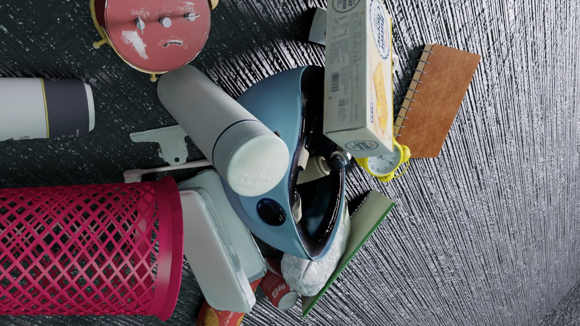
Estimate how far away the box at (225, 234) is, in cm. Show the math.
Edge pixels: (185, 180), (248, 313)
Real size across the view: about 22.6 cm
Size in pixels = sqrt((248 - 185)^2 + (313 - 180)^2) = 147 px
Focal length: about 420 px
Depth = focal length * real size / size in pixels = 420 * 22.6 / 147 = 64.6 cm
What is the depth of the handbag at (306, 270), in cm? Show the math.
Edge pixels: (285, 281), (350, 223)
Real size across the view: about 15.2 cm
Size in pixels = sqrt((350 - 285)^2 + (281 - 223)^2) = 87 px
Depth = focal length * real size / size in pixels = 420 * 15.2 / 87 = 73.4 cm
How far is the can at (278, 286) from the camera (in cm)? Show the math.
Edge pixels: (265, 258), (295, 304)
Real size across the view: about 10.1 cm
Size in pixels = sqrt((295 - 265)^2 + (304 - 258)^2) = 55 px
Depth = focal length * real size / size in pixels = 420 * 10.1 / 55 = 77.1 cm
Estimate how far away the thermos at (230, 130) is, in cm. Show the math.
Edge pixels: (165, 73), (276, 185)
Real size across the view: about 17.6 cm
Size in pixels = sqrt((276 - 165)^2 + (185 - 73)^2) = 158 px
Depth = focal length * real size / size in pixels = 420 * 17.6 / 158 = 46.8 cm
